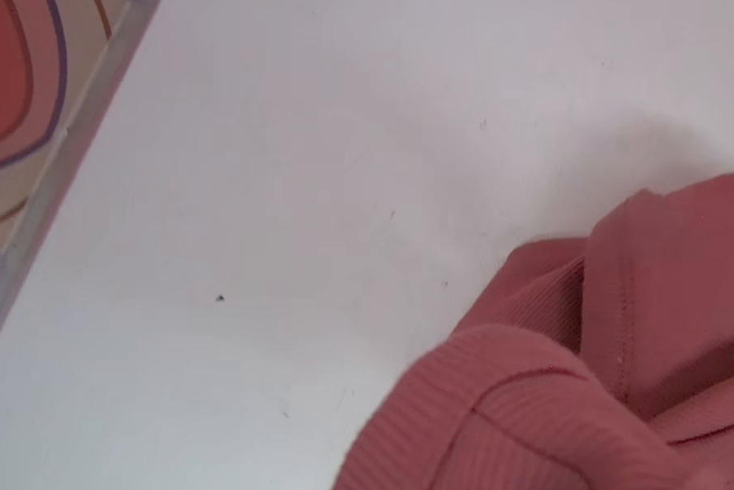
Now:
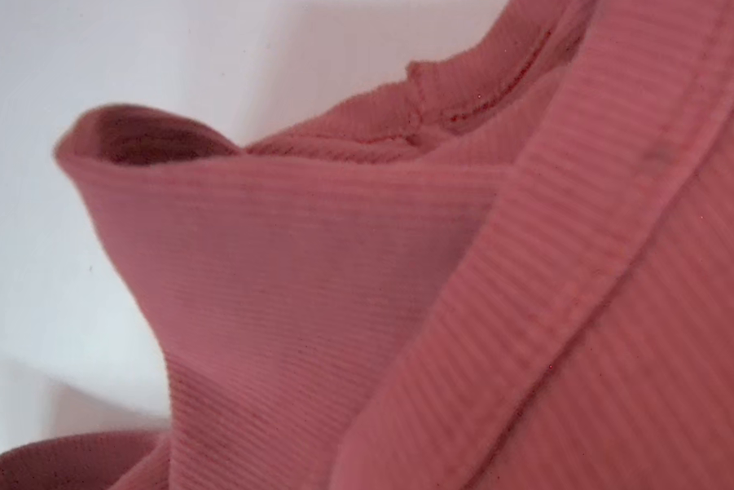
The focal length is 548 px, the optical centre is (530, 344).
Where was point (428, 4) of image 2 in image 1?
out of view
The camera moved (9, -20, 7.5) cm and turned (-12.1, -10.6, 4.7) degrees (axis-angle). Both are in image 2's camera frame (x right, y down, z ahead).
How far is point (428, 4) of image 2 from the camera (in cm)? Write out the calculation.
In image 1: out of view, so can't triangulate
Depth by eye ≈ 12.1 cm
